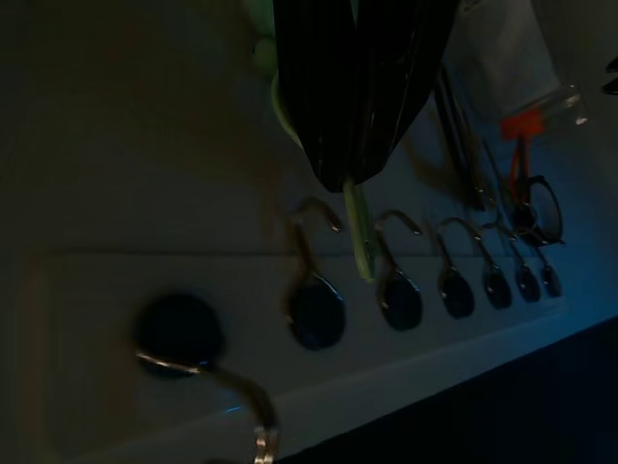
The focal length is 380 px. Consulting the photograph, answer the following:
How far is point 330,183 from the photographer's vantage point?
3.61 inches

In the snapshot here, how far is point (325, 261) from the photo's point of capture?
0.109 m

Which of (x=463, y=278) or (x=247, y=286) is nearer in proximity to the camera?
(x=247, y=286)

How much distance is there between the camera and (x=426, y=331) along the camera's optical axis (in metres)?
0.131

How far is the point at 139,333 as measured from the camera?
0.077 meters

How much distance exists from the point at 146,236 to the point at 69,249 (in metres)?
0.015

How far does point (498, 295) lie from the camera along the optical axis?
0.169 metres

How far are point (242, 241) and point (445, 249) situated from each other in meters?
0.088

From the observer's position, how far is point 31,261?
0.069 metres

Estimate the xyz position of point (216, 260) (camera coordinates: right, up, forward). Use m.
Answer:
(-0.022, -0.005, 0.093)

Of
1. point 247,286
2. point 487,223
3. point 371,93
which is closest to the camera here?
point 371,93

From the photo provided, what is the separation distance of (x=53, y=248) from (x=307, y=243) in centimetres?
6.1

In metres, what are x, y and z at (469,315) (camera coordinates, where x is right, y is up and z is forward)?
(0.063, -0.030, 0.149)

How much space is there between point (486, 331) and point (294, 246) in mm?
97

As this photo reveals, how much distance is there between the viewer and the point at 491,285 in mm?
166

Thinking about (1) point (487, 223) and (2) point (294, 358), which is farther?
(1) point (487, 223)

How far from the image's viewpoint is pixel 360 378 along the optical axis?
0.105 meters
